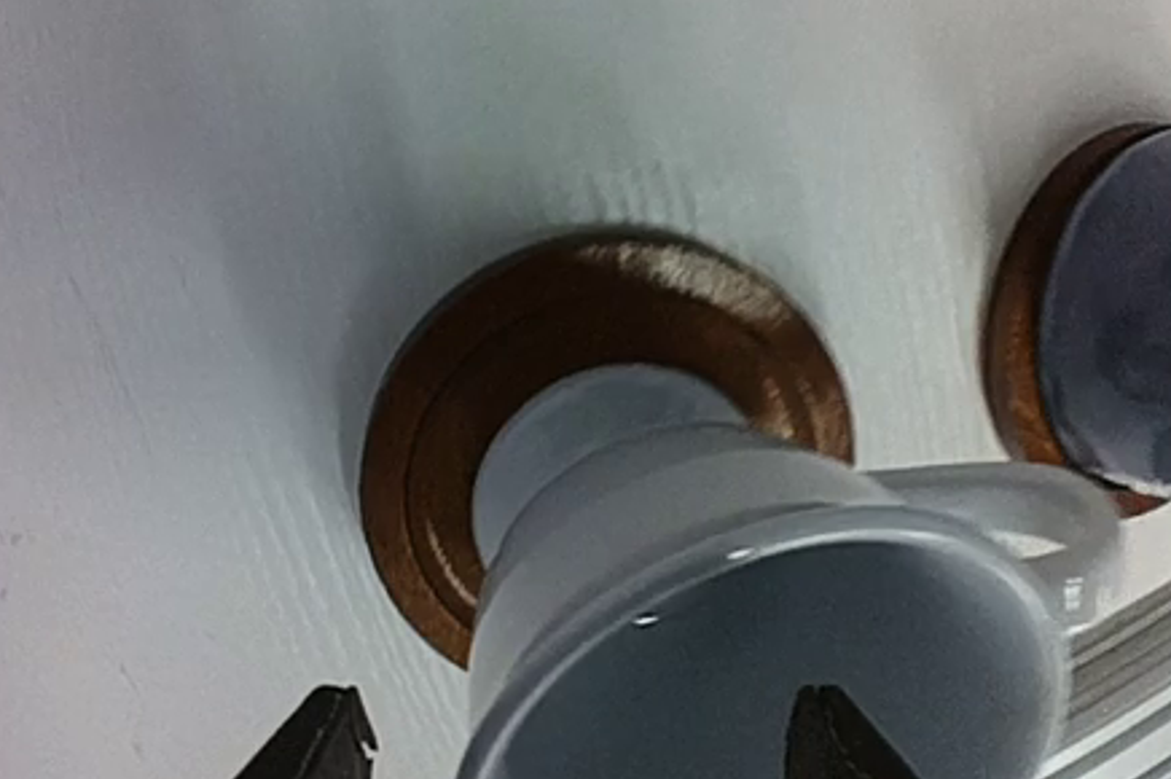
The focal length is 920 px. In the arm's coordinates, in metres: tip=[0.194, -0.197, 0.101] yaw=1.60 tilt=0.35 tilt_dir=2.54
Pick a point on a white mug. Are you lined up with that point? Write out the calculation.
White mug: at (648, 552)
Going straight down, the gripper lands at: (487, 448)
Error right in the picture ~ 0.009 m
Error up in the picture ~ 0.021 m, after correcting for the viewing angle (in raw pixels, the point is below the landing spot)
Picture right, in the arm's axes = (cos(yaw), sin(yaw)) = (cos(1.60), sin(1.60)) = (-0.029, 1.000)
Picture up, in the arm's axes = (-sin(yaw), cos(yaw)) = (-1.000, -0.029)
Move = error right * picture right + error up * picture up = 0.009 * (-0.029, 1.000) + 0.021 * (-1.000, -0.029) = (-0.021, 0.008) m
New position = tip + move = (0.194, -0.197) + (-0.021, 0.008) = (0.173, -0.189) m
Distance to move = sqrt((-0.021)**2 + 0.008**2) = 0.022 m
Lined up (within 0.02 m)? 0.022 >= 0.02, so no
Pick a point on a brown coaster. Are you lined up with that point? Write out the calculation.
Brown coaster: at (584, 302)
Going straight down, the gripper lands at: (487, 448)
Error right in the picture ~ 0.020 m
Error up in the picture ~ 0.030 m
Picture right, in the arm's axes = (cos(yaw), sin(yaw)) = (cos(1.60), sin(1.60)) = (-0.029, 1.000)
Picture up, in the arm's axes = (-sin(yaw), cos(yaw)) = (-1.000, -0.029)
Move = error right * picture right + error up * picture up = 0.020 * (-0.029, 1.000) + 0.030 * (-1.000, -0.029) = (-0.031, 0.019) m
New position = tip + move = (0.194, -0.197) + (-0.031, 0.019) = (0.163, -0.178) m
Distance to move = sqrt((-0.031)**2 + 0.019**2) = 0.036 m
Lined up (within 0.02 m)? 0.036 >= 0.02, so no
